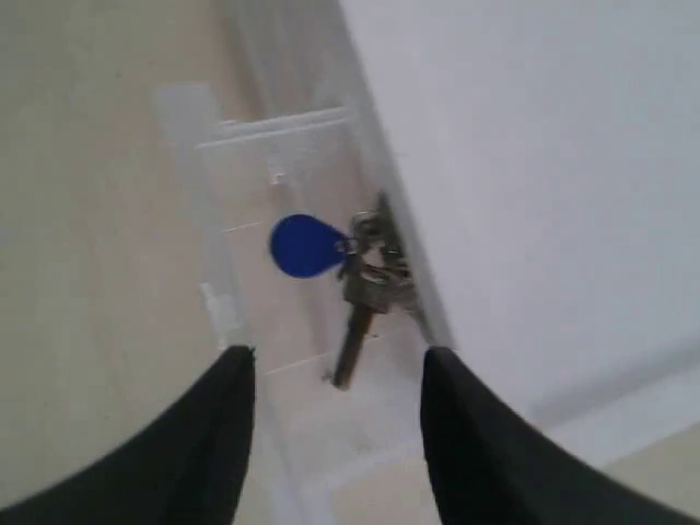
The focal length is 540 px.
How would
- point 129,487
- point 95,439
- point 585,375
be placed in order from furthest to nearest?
1. point 95,439
2. point 585,375
3. point 129,487

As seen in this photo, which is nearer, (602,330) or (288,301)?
(602,330)

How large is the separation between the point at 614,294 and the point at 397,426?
0.239 metres

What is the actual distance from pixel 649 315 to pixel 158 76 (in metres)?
0.355

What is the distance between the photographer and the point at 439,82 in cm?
21.4

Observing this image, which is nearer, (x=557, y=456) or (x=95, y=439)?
(x=557, y=456)

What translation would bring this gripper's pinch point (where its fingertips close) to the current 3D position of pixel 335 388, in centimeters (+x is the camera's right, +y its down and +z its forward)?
(-1.0, 8.1, 28.8)

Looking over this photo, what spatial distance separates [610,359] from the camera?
0.219 meters

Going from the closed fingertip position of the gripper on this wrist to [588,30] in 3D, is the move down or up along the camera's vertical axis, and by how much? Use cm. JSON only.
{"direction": "up", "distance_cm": 12.5}

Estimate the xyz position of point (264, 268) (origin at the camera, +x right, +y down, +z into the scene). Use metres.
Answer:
(-0.064, 0.022, 0.407)

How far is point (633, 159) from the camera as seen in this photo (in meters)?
0.239

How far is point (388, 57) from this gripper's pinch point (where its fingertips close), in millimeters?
136

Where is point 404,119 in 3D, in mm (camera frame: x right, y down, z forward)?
(21, -46, 207)

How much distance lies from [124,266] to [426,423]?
1.045 feet

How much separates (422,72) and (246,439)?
157 mm

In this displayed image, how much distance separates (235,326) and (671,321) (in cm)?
27.6

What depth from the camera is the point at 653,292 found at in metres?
0.230

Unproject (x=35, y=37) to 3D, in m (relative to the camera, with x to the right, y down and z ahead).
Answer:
(-0.218, -0.141, 0.379)

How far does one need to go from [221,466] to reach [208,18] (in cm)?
40.1

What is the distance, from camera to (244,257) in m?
0.404

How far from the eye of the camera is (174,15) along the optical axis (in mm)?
412

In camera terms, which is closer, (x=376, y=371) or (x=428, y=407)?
(x=428, y=407)

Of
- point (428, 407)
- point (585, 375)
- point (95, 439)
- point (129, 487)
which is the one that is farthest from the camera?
point (95, 439)

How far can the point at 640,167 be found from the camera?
239mm

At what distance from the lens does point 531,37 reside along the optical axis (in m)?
0.232

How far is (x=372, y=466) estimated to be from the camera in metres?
0.409

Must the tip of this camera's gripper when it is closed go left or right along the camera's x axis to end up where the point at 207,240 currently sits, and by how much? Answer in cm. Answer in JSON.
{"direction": "left", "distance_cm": 10.3}
